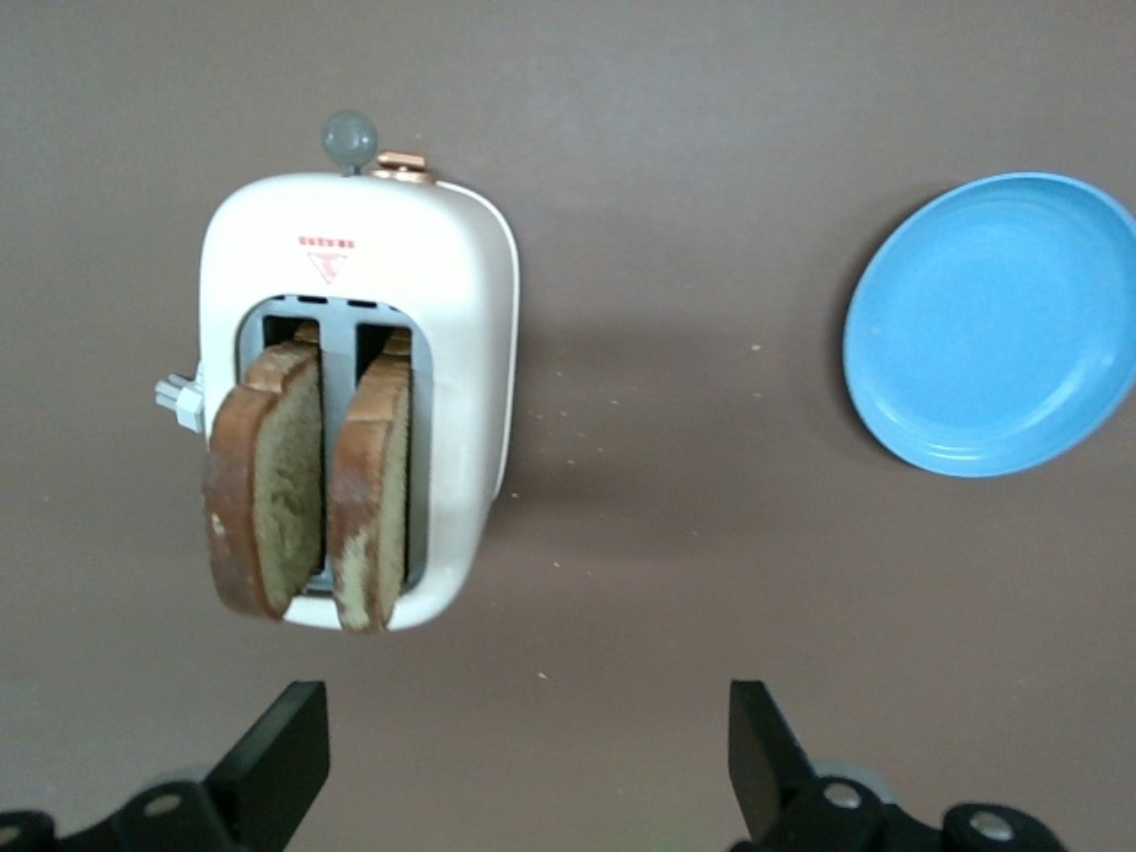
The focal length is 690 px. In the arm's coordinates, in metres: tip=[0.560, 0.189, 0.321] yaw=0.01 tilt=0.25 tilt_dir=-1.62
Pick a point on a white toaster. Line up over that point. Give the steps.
White toaster: pixel (373, 249)
Spot straight below the gripper: (565, 366)
Gap right in the image ≈ -0.075 m
Gap up in the image ≈ 0.093 m
Image right, in the arm's axes = (cos(yaw), sin(yaw)) = (cos(0.01), sin(0.01)) = (1.000, 0.010)
Image up, in the arm's axes = (-sin(yaw), cos(yaw)) = (-0.010, 1.000)
Move = gap right × image right + gap up × image up = -0.075 × (1.000, 0.010) + 0.093 × (-0.010, 1.000) = (-0.076, 0.092) m
Target = tip + move = (0.560, 0.189) + (-0.076, 0.092) = (0.484, 0.281) m
Distance to move = √((-0.076)² + 0.092²) = 0.119 m
Lined up before moving (within 0.02 m)? 0.119 ≥ 0.02, so no
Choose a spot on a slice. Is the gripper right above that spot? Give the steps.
Slice: pixel (267, 442)
Spot straight below the gripper: (565, 366)
Gap right in the image ≈ -0.109 m
Gap up in the image ≈ 0.025 m (measured in the arm's xy plane; from this camera angle, the point appears below the landing spot)
Image right, in the arm's axes = (cos(yaw), sin(yaw)) = (cos(0.01), sin(0.01)) = (1.000, 0.010)
Image up, in the arm's axes = (-sin(yaw), cos(yaw)) = (-0.010, 1.000)
Move = gap right × image right + gap up × image up = -0.109 × (1.000, 0.010) + 0.025 × (-0.010, 1.000) = (-0.109, 0.024) m
Target = tip + move = (0.560, 0.189) + (-0.109, 0.024) = (0.451, 0.213) m
Distance to move = √((-0.109)² + 0.024²) = 0.112 m
Lined up (within 0.02 m)? 0.112 ≥ 0.02, so no
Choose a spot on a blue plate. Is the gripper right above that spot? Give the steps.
Blue plate: pixel (991, 323)
Spot straight below the gripper: (565, 366)
Gap right in the image ≈ 0.287 m
Gap up in the image ≈ 0.027 m
Image right, in the arm's axes = (cos(yaw), sin(yaw)) = (cos(0.01), sin(0.01)) = (1.000, 0.010)
Image up, in the arm's axes = (-sin(yaw), cos(yaw)) = (-0.010, 1.000)
Move = gap right × image right + gap up × image up = 0.287 × (1.000, 0.010) + 0.027 × (-0.010, 1.000) = (0.287, 0.030) m
Target = tip + move = (0.560, 0.189) + (0.287, 0.030) = (0.847, 0.219) m
Distance to move = √(0.287² + 0.030²) = 0.289 m
Lined up (within 0.02 m)? 0.289 ≥ 0.02, so no
